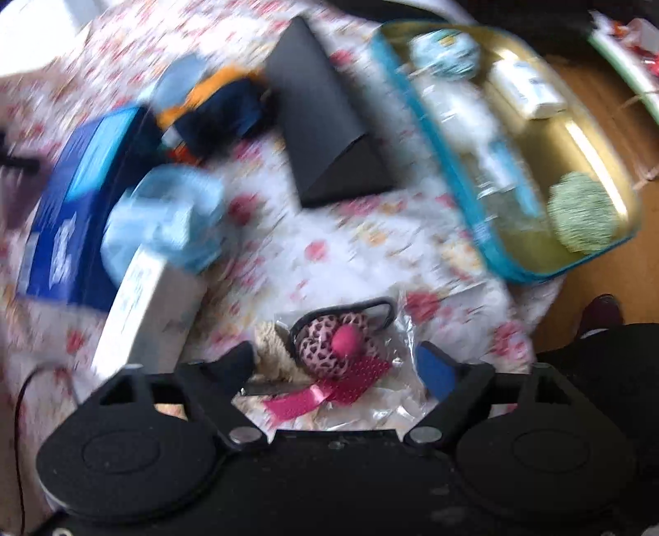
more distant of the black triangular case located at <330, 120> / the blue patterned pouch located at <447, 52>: blue patterned pouch
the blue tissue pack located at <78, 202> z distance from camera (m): 0.136
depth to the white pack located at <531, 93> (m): 0.215
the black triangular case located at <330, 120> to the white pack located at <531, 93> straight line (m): 0.224
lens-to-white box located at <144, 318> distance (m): 0.123
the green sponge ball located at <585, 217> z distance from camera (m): 0.161
